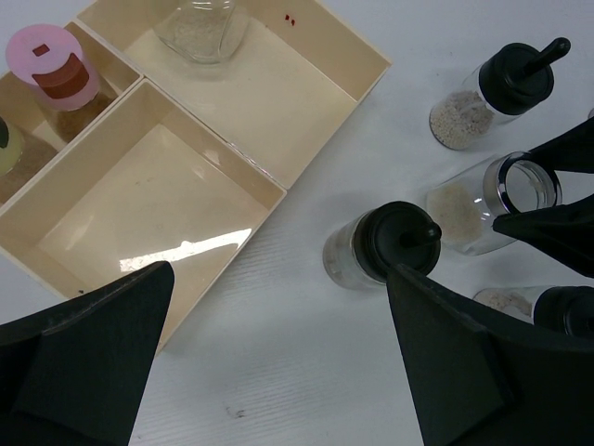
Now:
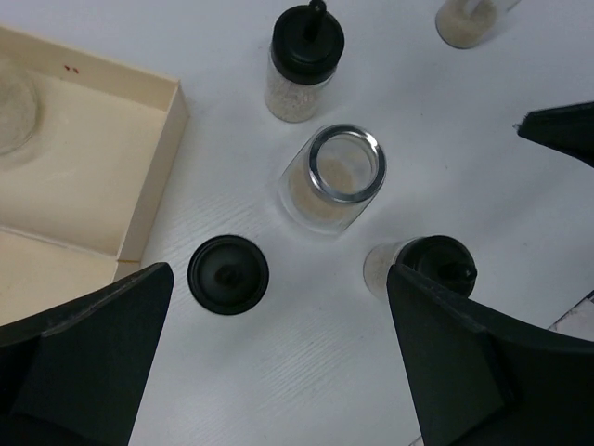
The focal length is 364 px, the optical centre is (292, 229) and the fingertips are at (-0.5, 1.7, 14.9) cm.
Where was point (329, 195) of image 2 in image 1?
[507, 207]
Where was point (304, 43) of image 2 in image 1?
[522, 74]
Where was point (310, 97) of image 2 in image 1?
[478, 129]
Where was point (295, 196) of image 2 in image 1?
[439, 208]
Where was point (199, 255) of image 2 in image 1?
[382, 213]
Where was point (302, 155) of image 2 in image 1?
[482, 170]
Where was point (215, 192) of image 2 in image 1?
[361, 178]
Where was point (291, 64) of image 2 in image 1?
[502, 87]
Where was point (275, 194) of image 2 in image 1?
[419, 200]
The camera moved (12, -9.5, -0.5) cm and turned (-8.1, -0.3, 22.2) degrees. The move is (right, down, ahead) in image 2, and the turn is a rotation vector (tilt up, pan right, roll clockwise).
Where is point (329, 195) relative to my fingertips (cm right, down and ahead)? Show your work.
Same point in image 1: (507, 207)
Lens distortion: small
Corrected for the turn = (507, 207) rotated by (8.1, 0.3, -22.2) degrees = (482, 72)
Shift in x = 482 - 329 = 153 px
Pixels from centre = 482 - 292 = 190 px
Depth = (focal length * move right - pixels from centre * move ahead) / shift = (364 * 12 - 190 * (-0.5)) / 153 = (4368 - (-95)) / 153 = 4463 / 153 = 29.2 cm
Right of the camera = (x - centre x) * depth / focal length = (329 - 292) * 29.2 / 364 = 3.0 cm
Down from the camera = (y - centre y) * depth / focal length = (195 - 229) * 29.2 / 364 = -2.7 cm
From the fingertips = (right, down, depth) - fingertips = (3.0, -2.7, 29.2) - (-0.5, 1.7, 14.9) = (3.5, -4.4, 14.3) cm
Between the fingers? no
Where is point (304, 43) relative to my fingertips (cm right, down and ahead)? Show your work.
Same point in image 1: (522, 74)
Lens distortion: small
Corrected for the turn = (522, 74) rotated by (8.1, 0.3, -22.2) degrees = (453, -77)
Shift in x = 453 - 304 = 149 px
Pixels from centre = 453 - 292 = 161 px
Depth = (focal length * move right - pixels from centre * move ahead) / shift = (364 * 12 - 161 * (-0.5)) / 149 = (4368 - (-80.5)) / 149 = 4448.5 / 149 = 29.9 cm
Right of the camera = (x - centre x) * depth / focal length = (304 - 292) * 29.9 / 364 = 1.0 cm
Down from the camera = (y - centre y) * depth / focal length = (43 - 229) * 29.9 / 364 = -15.3 cm
From the fingertips = (right, down, depth) - fingertips = (1.0, -15.3, 29.9) - (-0.5, 1.7, 14.9) = (1.5, -17.0, 15.0) cm
Between the fingers? no
